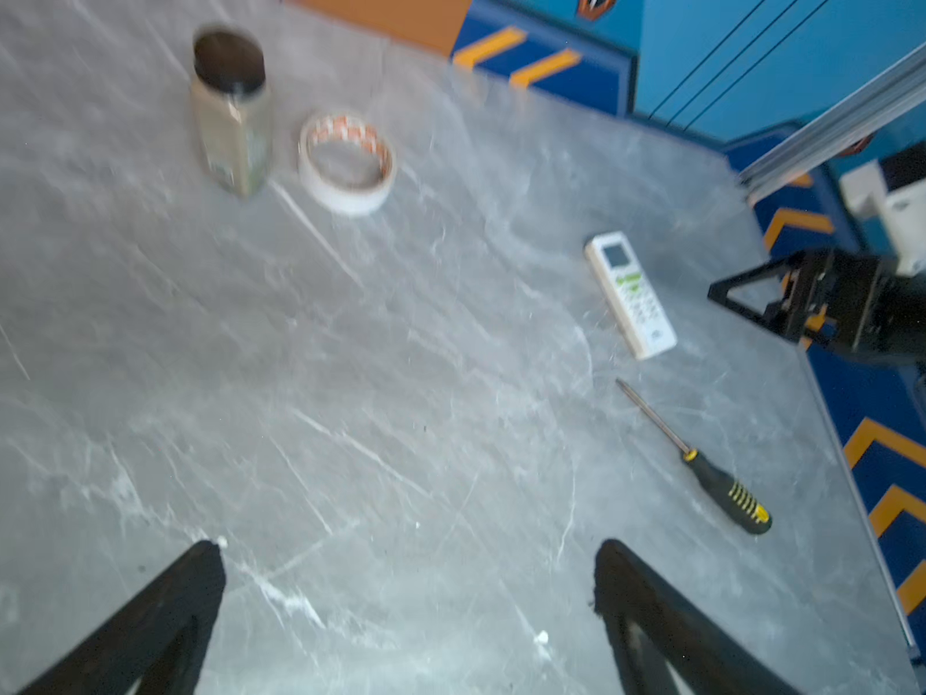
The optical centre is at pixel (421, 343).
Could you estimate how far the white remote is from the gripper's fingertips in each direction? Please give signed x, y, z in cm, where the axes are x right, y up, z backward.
(25.8, 8.3, -34.3)

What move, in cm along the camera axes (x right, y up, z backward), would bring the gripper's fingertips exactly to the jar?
(-11.5, 20.5, -15.5)

